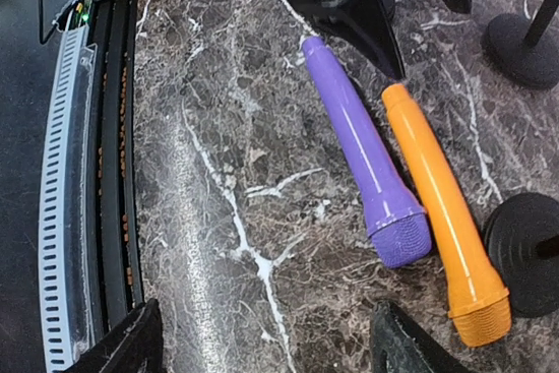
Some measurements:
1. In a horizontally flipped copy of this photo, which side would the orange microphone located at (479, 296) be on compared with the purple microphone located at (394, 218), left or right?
Left.
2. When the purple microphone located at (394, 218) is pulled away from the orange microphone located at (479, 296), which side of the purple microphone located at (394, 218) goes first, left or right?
Left.
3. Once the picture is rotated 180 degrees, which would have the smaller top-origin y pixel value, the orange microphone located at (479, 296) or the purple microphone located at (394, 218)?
The orange microphone.
